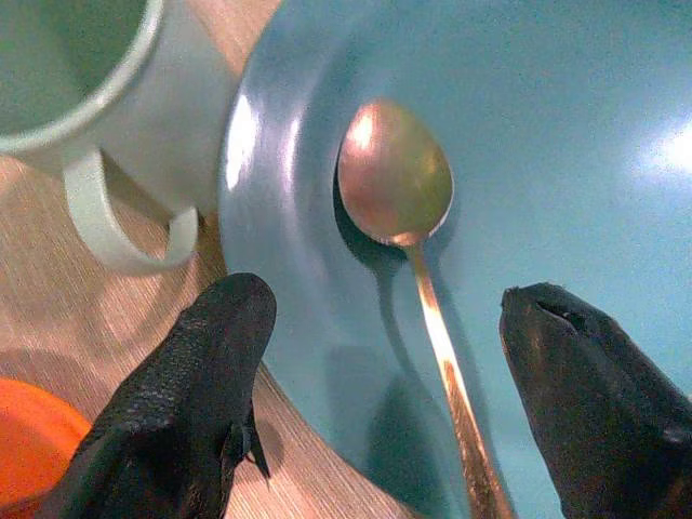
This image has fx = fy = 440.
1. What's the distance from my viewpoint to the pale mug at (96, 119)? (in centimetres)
Approx. 11.5 centimetres.
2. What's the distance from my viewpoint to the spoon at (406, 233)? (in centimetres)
Approx. 15.6 centimetres.
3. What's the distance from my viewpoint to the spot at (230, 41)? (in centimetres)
Approx. 20.4 centimetres.
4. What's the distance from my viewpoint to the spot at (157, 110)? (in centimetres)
Approx. 12.7 centimetres.
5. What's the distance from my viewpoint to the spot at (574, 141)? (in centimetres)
Approx. 15.8 centimetres.
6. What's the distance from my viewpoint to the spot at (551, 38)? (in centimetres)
Approx. 16.3 centimetres.
